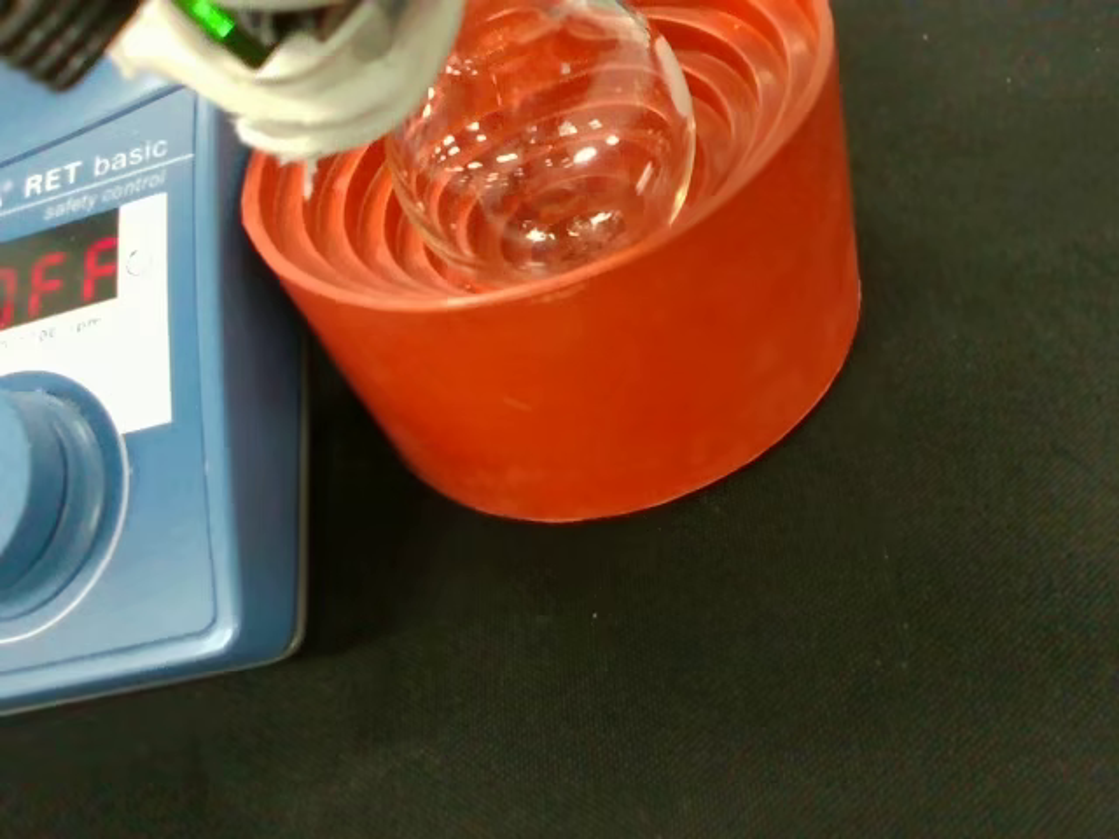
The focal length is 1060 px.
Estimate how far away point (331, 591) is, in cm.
18.0
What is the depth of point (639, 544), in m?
0.168
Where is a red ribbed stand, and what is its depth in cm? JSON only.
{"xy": [595, 374], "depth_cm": 14.6}
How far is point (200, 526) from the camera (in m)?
0.152
